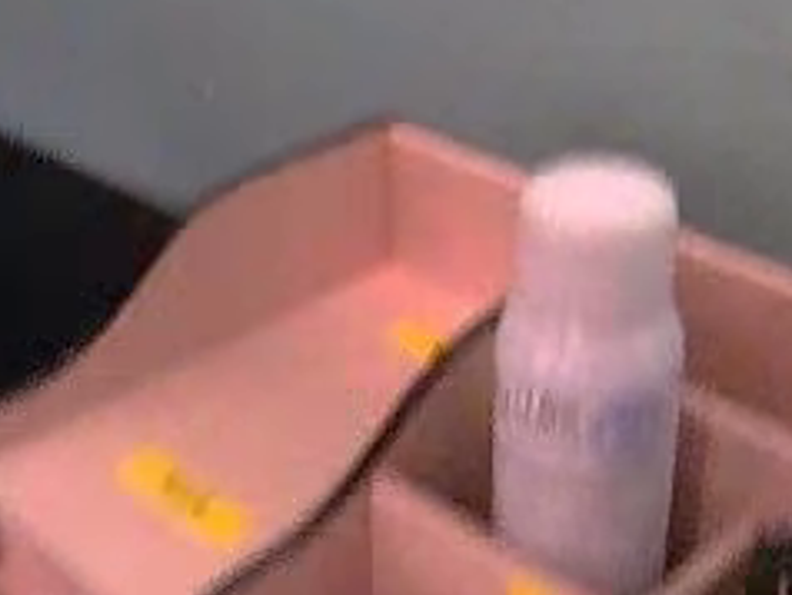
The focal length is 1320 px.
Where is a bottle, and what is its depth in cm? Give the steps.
Position in the image: (590, 330)
Endpoints: (499, 375), (681, 383)
Apparent size = √((681 − 499)² + (383 − 375)²) = 182 px
Physical size ≈ 4.2 cm
Distance = focal length × physical size / apparent size = 1320 × 4.2 / 182 = 30.5 cm
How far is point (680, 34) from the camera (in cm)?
46.4
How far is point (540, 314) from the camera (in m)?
0.29
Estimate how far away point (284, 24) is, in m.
0.60
